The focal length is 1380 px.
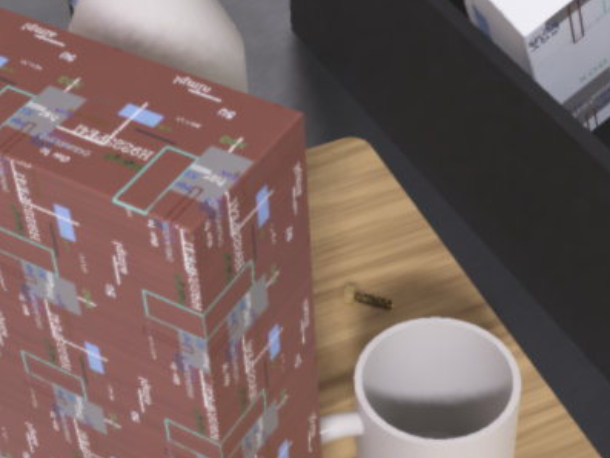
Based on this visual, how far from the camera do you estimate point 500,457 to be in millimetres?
569

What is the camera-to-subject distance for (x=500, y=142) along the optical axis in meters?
0.683

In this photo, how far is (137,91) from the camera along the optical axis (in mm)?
386

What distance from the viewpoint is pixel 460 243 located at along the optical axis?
29.21 inches

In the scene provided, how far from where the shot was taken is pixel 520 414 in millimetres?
656

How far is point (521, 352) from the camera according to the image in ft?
2.244

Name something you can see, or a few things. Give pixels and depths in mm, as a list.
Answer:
- bolt [364, 298]: 706 mm
- box [17, 274]: 404 mm
- mug [430, 401]: 631 mm

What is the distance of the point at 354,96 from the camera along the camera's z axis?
83.4 centimetres
